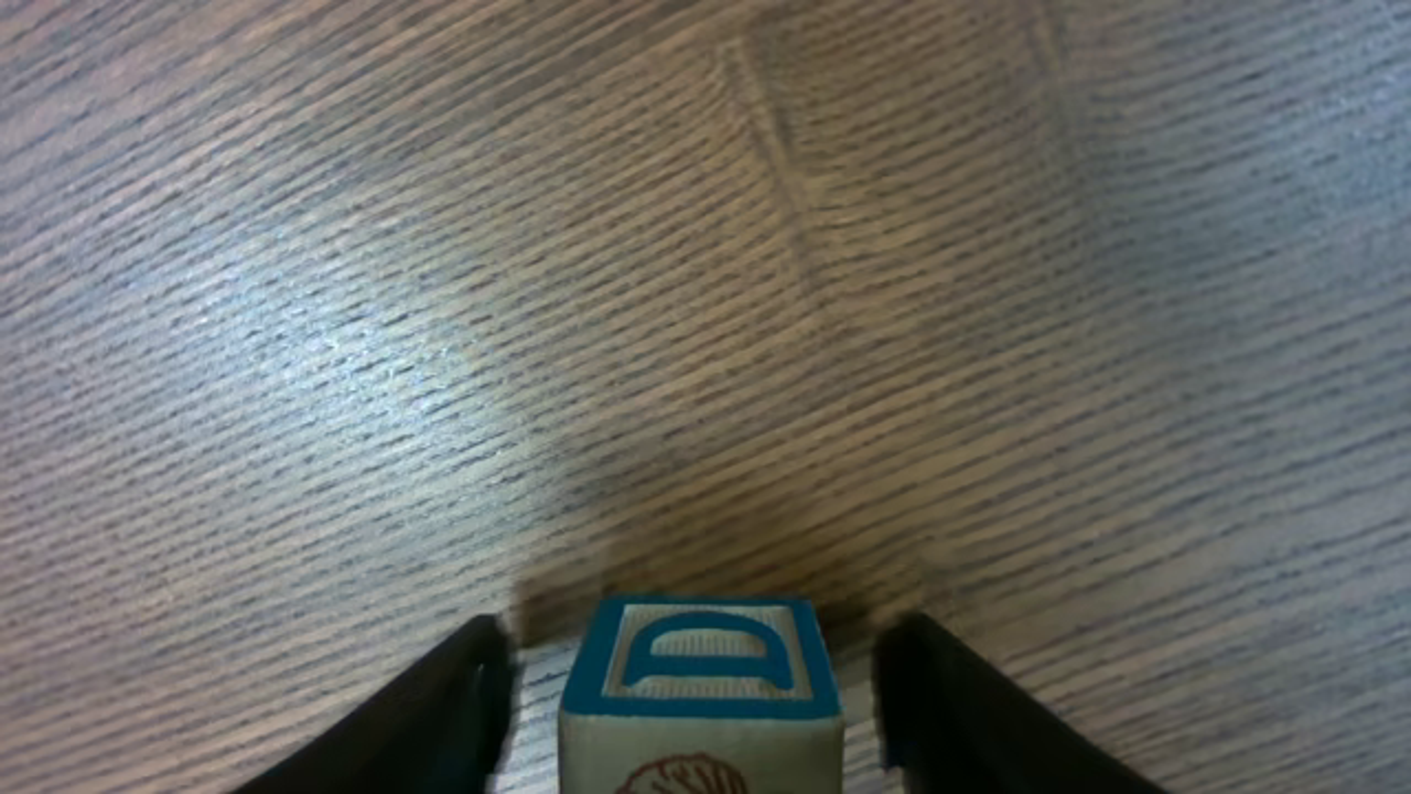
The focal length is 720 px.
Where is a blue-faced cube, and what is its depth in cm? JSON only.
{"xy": [702, 715], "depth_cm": 6.8}
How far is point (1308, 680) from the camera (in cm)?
10.3
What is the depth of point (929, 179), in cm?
9.3
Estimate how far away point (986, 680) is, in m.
0.072
